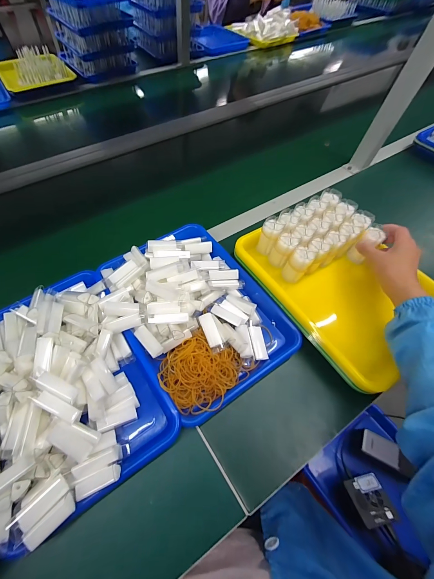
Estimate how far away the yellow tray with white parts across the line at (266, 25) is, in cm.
134.2
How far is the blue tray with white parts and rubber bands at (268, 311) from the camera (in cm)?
44.8
